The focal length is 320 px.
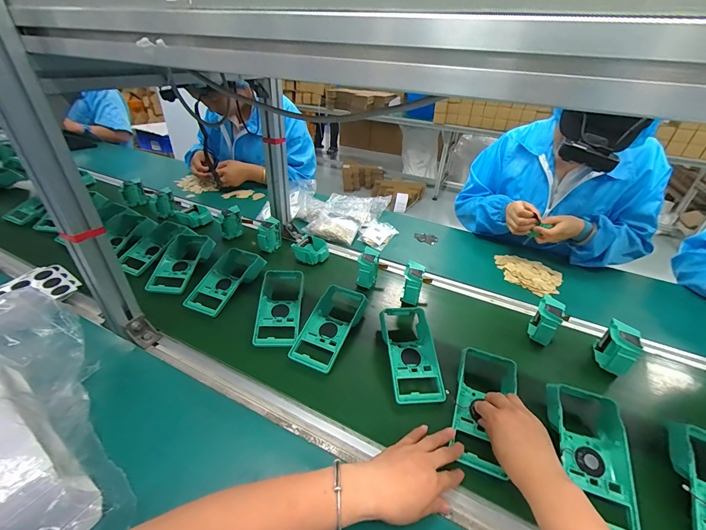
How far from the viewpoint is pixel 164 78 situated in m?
0.472

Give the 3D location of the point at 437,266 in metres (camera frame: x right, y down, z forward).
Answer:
(0.221, 0.005, 0.831)

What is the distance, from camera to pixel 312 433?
44.6 cm

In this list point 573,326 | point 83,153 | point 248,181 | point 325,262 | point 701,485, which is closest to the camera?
point 701,485

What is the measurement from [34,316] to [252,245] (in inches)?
19.23

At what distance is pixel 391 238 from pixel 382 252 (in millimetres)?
93

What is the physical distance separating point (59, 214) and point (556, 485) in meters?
0.641

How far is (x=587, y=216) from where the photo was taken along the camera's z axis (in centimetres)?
82.1

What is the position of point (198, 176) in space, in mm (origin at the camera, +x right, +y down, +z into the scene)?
(-586, -335, 1198)

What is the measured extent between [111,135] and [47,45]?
1735 millimetres

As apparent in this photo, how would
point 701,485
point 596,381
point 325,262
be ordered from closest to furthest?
1. point 701,485
2. point 596,381
3. point 325,262

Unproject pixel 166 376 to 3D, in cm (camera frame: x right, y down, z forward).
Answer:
(-30.4, 18.1, 51.5)

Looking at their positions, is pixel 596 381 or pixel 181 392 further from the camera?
pixel 596 381

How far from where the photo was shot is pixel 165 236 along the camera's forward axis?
838mm

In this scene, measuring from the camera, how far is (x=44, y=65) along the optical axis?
0.342 metres

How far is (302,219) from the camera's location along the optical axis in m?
0.963

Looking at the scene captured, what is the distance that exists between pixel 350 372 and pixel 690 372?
64.5cm

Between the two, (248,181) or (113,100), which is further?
(113,100)

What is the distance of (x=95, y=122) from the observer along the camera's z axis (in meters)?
1.659

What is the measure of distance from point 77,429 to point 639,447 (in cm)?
76.5

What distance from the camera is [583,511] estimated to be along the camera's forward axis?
0.301m

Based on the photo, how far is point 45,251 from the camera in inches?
35.40

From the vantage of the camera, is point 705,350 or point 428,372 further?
point 705,350
